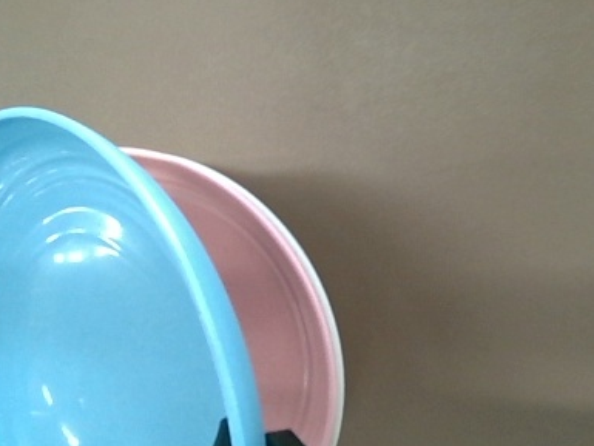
far object the spot at (71, 405) vs the pink plate seen at (292, 307)	The pink plate seen at (292, 307)
far object the spot at (529, 386) vs the spot at (148, 412)	The spot at (529, 386)
far object the blue plate seen at (59, 331) vs the spot at (485, 385)	The spot at (485, 385)
far object the spot at (122, 346) vs the spot at (528, 10)	The spot at (528, 10)
the spot at (306, 360) camera distance	25.8 cm
real distance the pink plate seen at (292, 307) to the blue plate seen at (59, 331)	9.6 cm
true distance the spot at (148, 412) to the spot at (529, 386)	15.3 cm
distance between the spot at (71, 405) and the spot at (528, 10)	22.4 cm
